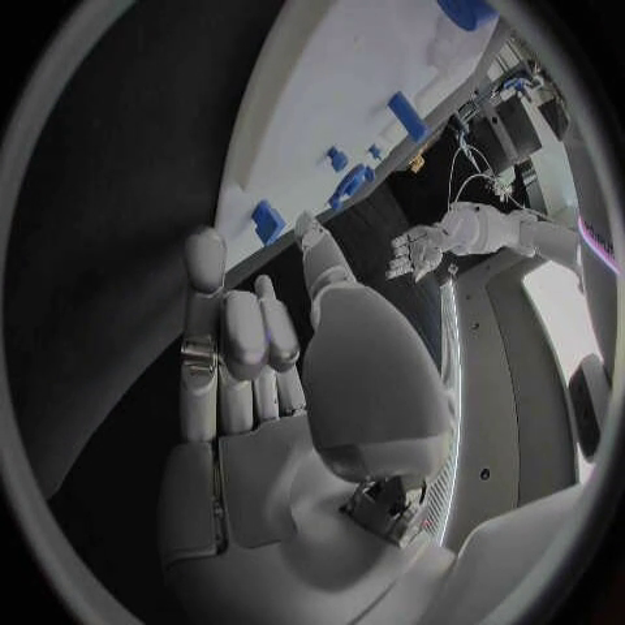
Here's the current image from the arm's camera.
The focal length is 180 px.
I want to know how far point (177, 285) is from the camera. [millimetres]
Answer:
128 mm
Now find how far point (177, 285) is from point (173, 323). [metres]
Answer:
0.062 m
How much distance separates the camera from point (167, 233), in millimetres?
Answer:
82 mm
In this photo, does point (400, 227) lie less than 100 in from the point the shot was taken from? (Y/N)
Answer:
Y
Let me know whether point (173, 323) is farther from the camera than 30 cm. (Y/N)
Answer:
N
